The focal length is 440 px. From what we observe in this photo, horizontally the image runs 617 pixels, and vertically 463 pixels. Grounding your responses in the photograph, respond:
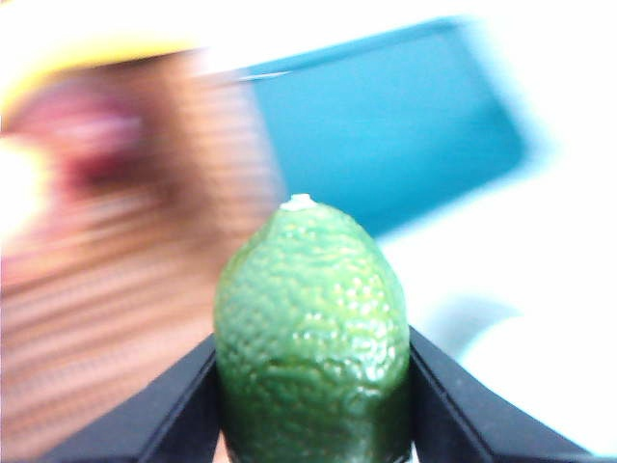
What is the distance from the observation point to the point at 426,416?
0.309 feet

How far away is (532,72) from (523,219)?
0.518 feet

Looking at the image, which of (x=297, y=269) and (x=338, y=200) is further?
(x=338, y=200)

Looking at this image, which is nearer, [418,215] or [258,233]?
[258,233]

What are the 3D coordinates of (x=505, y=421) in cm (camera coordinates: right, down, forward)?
(3.2, 3.2, 7.5)

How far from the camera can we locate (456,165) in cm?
36.9

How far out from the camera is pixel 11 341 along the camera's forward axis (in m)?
0.249

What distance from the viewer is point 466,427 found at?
0.075 metres

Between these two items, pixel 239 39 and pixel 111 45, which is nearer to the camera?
pixel 111 45

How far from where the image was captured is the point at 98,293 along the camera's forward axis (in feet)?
0.879

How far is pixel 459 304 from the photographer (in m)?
0.330

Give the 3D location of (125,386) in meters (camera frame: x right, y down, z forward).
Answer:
(-0.111, 0.090, 0.257)

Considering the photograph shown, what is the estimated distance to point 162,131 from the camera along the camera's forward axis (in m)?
0.279

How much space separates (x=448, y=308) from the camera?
32.7 cm

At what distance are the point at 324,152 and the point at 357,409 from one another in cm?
27.3

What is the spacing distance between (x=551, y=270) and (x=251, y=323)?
34.0 cm

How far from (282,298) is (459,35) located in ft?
1.341

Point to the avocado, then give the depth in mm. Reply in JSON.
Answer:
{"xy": [313, 329], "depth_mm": 86}
